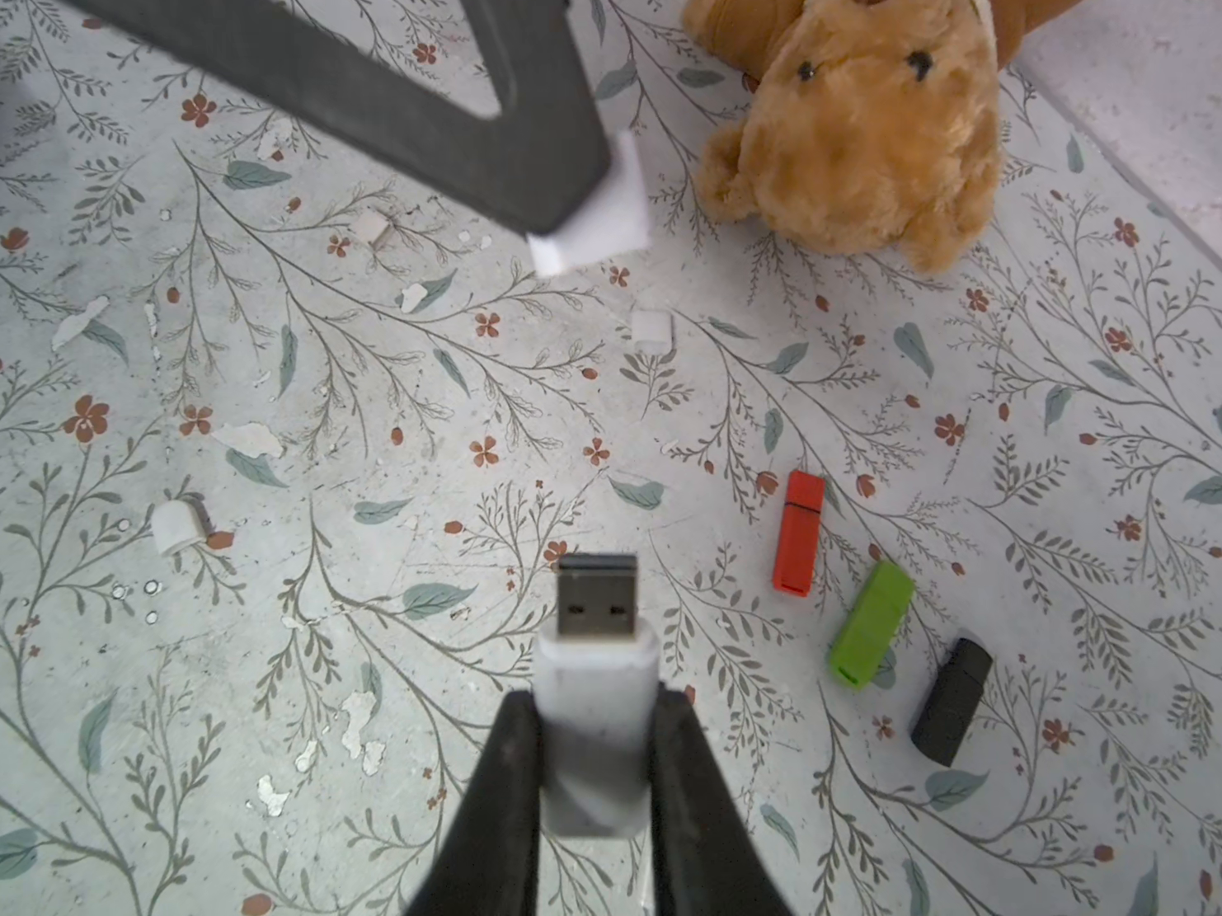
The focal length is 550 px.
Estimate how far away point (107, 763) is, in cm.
21.9
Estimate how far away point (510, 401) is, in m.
0.277
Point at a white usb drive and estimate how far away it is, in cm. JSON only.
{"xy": [594, 687], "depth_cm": 8.9}
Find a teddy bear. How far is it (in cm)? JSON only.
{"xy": [879, 31], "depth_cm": 24.0}
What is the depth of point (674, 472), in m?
0.278
